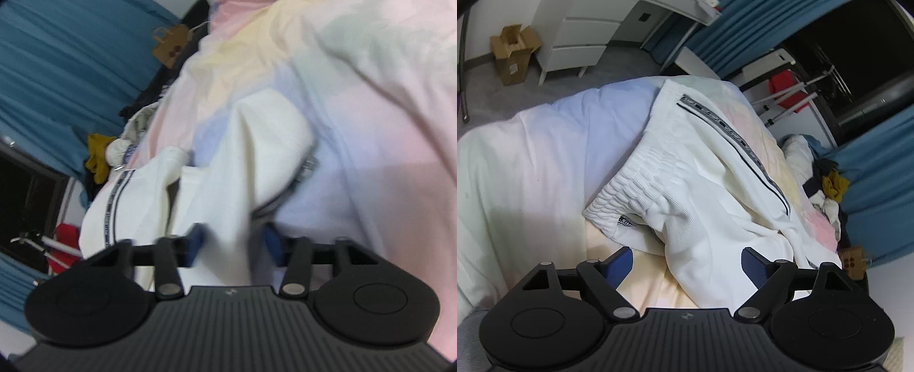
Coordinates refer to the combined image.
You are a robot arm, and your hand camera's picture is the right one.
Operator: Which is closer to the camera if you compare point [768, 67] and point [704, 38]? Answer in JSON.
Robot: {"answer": "point [768, 67]"}
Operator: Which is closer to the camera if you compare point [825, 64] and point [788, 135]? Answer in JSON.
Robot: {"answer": "point [825, 64]"}
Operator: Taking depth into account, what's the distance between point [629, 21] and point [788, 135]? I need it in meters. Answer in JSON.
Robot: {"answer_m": 1.66}
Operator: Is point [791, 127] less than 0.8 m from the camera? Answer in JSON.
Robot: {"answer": false}
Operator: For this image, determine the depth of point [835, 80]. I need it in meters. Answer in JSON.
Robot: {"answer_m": 1.32}
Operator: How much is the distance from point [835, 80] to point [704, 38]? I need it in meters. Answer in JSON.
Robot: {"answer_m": 1.21}
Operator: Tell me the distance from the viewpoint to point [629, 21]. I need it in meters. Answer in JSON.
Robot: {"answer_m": 1.34}
